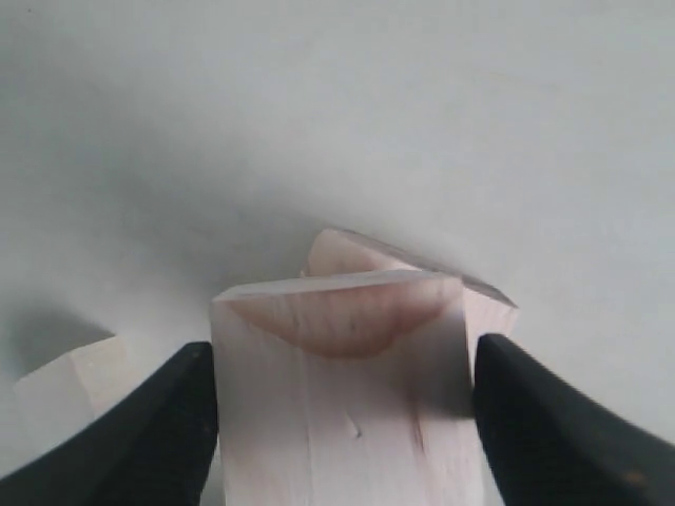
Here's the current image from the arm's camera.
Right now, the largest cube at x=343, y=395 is 0.9 centimeters from the gripper tips.
